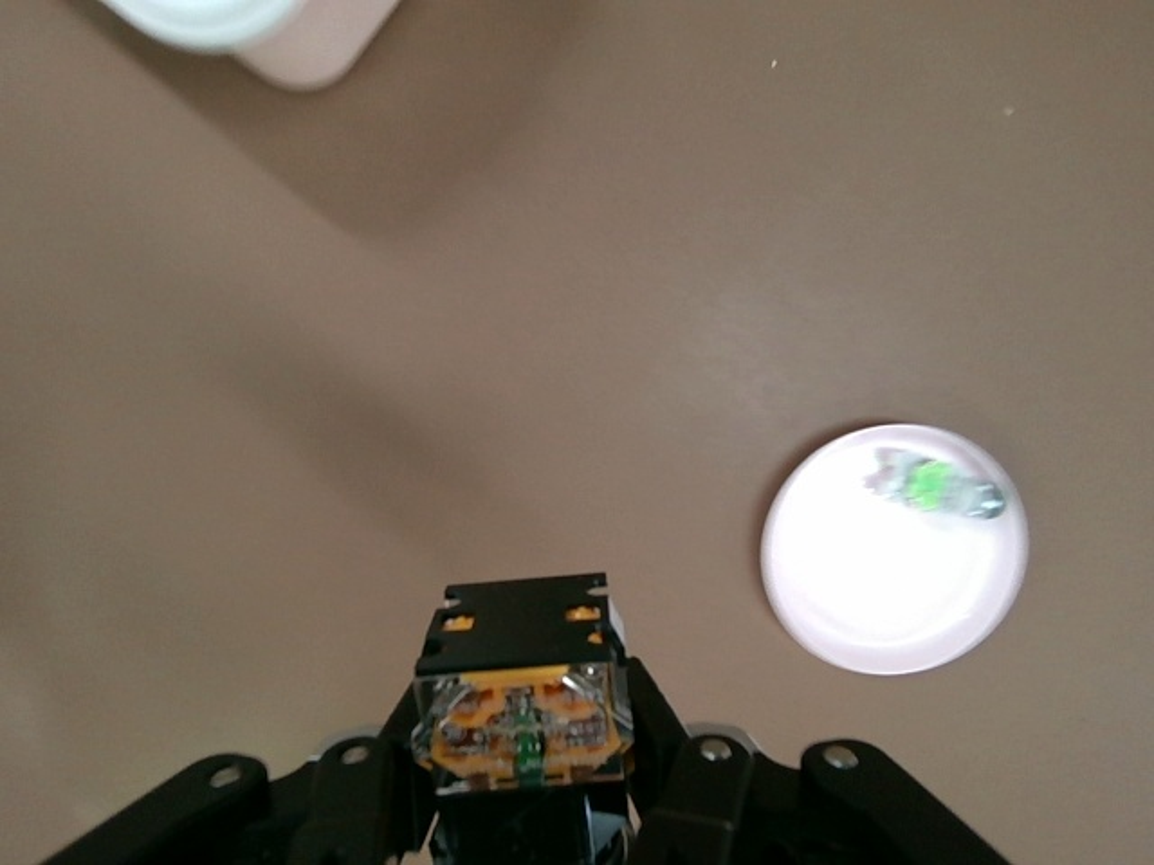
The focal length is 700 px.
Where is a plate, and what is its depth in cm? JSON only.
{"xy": [866, 595], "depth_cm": 51.4}
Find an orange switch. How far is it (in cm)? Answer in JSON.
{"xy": [523, 709], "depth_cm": 11.4}
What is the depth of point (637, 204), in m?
0.488
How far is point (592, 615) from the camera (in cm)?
13.1
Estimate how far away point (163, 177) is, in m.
0.488
